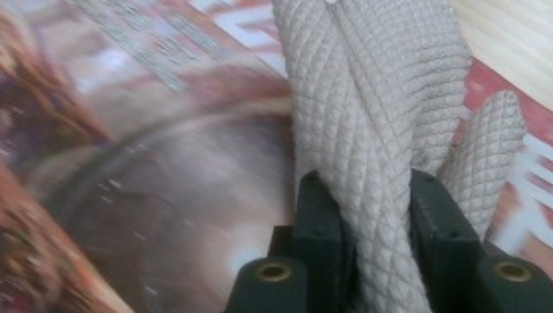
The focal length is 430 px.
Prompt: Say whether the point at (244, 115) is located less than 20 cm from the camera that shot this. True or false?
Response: True.

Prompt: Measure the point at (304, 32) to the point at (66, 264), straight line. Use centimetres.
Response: Around 7.9 cm.

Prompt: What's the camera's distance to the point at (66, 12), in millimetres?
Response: Around 150 mm.

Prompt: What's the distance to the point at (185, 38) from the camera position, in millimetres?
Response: Around 145 mm.

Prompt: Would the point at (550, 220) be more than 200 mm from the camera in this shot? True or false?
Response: False.

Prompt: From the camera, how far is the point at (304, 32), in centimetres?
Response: Around 9.0 cm.

